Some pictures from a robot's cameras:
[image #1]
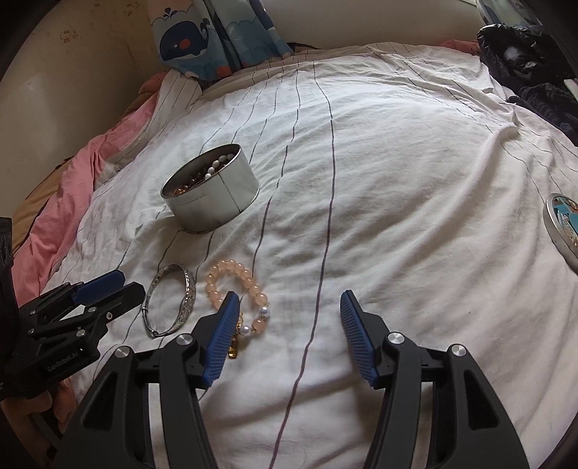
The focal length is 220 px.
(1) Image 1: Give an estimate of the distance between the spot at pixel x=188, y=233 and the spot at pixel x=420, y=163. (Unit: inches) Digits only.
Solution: 9.1
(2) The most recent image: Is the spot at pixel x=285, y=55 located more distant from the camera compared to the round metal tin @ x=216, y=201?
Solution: yes
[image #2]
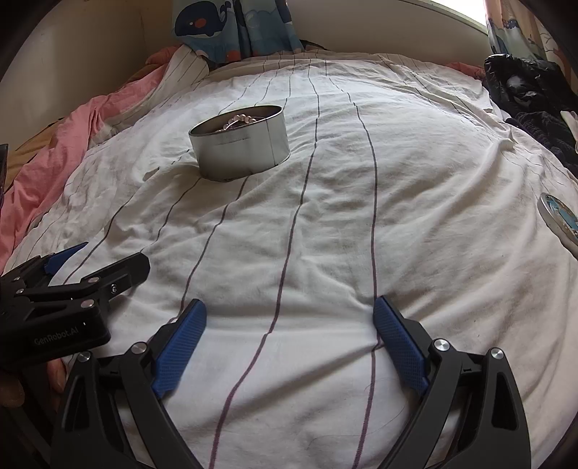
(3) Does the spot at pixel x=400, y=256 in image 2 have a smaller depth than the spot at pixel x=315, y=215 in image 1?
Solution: yes
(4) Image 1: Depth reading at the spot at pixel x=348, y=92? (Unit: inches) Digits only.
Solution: 14.3
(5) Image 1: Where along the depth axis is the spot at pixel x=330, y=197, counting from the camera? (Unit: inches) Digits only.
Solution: 6.7
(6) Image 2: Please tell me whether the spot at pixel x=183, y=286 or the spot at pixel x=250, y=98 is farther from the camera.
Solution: spot at pixel x=250, y=98
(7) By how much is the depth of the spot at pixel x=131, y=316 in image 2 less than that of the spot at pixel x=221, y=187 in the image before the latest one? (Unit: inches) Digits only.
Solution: 3.4
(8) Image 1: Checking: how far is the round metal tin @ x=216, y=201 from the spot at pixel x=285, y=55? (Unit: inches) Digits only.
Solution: 34.9
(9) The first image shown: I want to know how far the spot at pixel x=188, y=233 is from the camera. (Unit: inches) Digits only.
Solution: 8.3
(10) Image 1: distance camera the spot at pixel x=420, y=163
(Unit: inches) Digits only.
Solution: 6.5
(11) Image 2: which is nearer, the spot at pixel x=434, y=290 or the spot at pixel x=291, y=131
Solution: spot at pixel x=434, y=290
